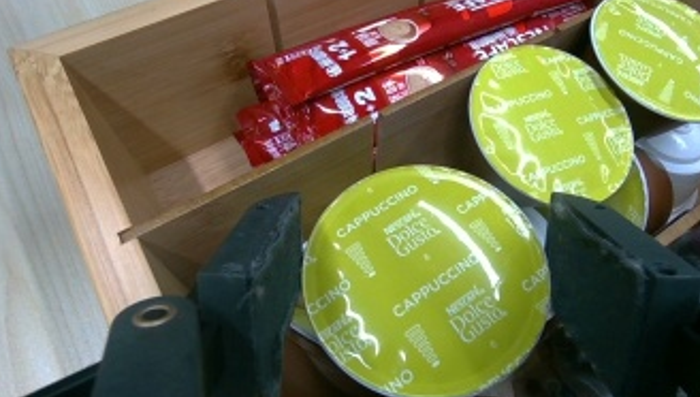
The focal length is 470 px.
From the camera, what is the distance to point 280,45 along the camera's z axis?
18.2 cm

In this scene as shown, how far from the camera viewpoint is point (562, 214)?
0.292 ft

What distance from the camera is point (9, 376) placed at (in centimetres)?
17.0

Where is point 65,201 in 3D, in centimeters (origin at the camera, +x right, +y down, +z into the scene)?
(-7.0, 0.1, 11.9)

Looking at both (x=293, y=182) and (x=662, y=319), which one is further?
(x=293, y=182)

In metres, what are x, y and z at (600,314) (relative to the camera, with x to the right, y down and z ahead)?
(0.042, 0.020, 0.075)

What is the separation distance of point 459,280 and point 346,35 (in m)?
0.116

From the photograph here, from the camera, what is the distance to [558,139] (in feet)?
0.424

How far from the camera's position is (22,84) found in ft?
0.452

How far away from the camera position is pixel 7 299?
0.184m

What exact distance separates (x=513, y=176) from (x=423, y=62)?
0.065m

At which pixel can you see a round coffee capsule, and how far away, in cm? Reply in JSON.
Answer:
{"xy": [423, 282], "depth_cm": 9.6}

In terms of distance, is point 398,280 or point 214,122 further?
point 214,122

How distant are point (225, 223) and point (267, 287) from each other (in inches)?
2.28

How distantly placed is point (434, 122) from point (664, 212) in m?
0.080

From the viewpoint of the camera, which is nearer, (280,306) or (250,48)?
(280,306)

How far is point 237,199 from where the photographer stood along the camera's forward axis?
0.405ft

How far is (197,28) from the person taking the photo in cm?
15.9
